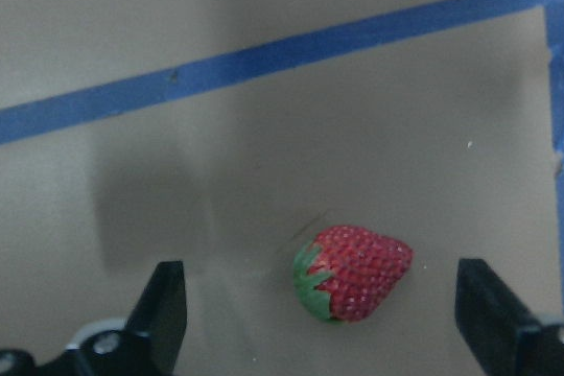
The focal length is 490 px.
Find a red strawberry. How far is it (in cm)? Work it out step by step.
Position in the image: (345, 272)
Edges: (310, 312), (376, 234)
Apparent size = √((376 − 310)² + (312 − 234)²) = 102 px
Real size ≈ 3.3 cm
Depth = focal length × real size ÷ apparent size = 490 × 3.3 ÷ 102 = 15.9 cm
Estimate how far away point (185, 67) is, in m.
0.149
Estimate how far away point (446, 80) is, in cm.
17.2
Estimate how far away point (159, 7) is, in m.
0.143
